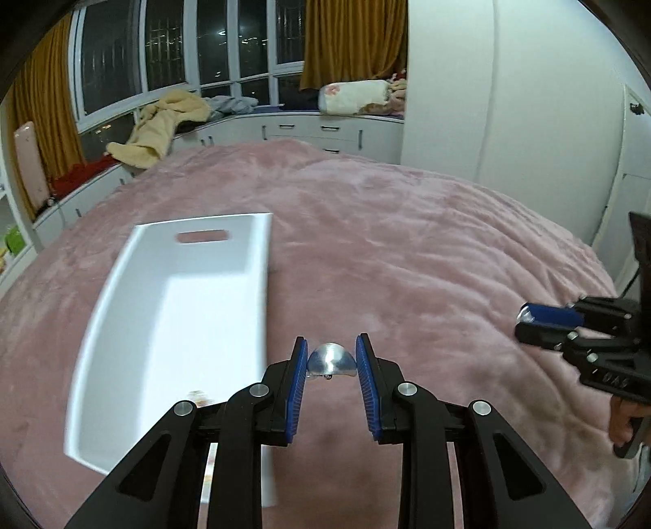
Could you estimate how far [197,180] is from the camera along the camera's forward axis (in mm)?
499

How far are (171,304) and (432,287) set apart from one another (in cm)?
36.9

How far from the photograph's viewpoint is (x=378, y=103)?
3.899ft

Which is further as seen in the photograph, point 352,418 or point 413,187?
point 413,187

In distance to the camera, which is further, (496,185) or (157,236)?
(496,185)

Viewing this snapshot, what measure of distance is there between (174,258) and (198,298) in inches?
2.75

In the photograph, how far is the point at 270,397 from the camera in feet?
0.246

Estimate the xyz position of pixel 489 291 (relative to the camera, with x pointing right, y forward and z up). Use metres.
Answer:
(0.240, 0.316, -0.016)

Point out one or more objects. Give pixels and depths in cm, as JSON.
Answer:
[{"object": "plain pink bed", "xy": [427, 252], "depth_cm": 38.3}, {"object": "box", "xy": [121, 309], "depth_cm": 20.4}]

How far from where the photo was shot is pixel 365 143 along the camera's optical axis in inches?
55.68

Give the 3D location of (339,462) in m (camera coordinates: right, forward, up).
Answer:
(0.010, 0.185, -0.166)

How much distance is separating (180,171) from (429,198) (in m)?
0.800

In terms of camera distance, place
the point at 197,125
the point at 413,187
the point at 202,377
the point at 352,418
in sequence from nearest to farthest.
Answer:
the point at 352,418, the point at 202,377, the point at 413,187, the point at 197,125

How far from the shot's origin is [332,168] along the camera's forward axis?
621mm

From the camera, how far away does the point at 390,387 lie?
8.1 centimetres

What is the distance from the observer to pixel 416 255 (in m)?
0.380

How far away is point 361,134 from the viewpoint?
1387mm

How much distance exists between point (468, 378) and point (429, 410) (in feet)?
0.715
